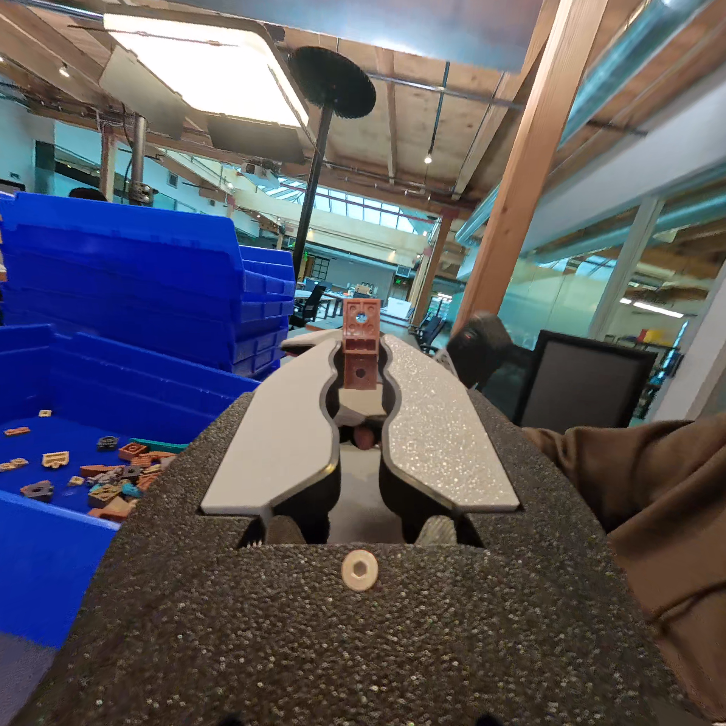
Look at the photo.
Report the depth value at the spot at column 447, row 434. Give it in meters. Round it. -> About 0.08 meters from the camera.
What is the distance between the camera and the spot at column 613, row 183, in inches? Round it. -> 116 inches, roughly.
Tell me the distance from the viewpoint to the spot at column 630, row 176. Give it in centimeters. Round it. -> I'd estimate 273 centimeters.
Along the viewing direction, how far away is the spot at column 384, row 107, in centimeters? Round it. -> The spot at column 384, row 107 sits about 381 centimeters away.
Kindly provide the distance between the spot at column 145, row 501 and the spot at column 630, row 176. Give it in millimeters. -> Straight line: 4005 millimeters.
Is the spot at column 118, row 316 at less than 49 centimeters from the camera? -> yes
